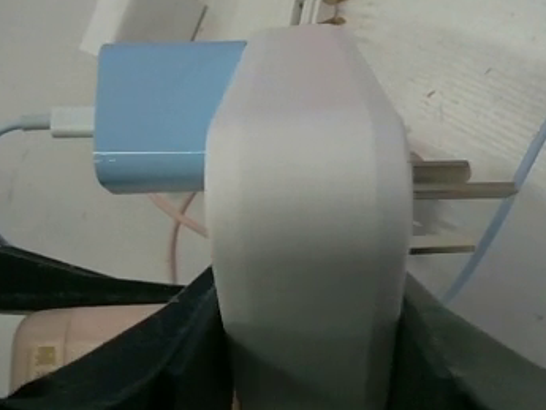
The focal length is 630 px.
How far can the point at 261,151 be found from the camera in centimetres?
9.0

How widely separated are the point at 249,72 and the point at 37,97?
403 millimetres

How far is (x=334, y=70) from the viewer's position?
0.117 m

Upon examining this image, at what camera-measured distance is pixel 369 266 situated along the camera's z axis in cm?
9.4

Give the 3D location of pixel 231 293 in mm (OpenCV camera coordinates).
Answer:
(-6, 14, 100)

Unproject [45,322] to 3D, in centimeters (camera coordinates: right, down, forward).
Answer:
(-5.7, 2.9, 15.9)

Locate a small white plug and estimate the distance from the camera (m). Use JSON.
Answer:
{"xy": [315, 2], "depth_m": 0.308}

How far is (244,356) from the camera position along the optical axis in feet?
0.361

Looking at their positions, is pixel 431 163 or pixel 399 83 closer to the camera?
pixel 431 163

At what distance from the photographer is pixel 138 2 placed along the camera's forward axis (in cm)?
34.3

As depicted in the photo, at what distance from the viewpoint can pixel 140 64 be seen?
176 mm

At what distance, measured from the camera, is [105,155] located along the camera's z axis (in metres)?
0.169

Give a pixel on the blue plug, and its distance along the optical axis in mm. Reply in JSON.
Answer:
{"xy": [157, 117], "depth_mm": 170}

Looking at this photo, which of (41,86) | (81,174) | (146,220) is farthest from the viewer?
(41,86)

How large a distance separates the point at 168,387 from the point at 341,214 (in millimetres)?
33

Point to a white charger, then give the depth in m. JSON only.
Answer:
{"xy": [141, 7], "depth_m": 0.345}

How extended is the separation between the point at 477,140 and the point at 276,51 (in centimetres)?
15.3

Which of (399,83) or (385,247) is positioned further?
(399,83)

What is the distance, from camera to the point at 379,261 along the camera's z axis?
0.307 feet

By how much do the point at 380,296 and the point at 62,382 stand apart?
48 millimetres
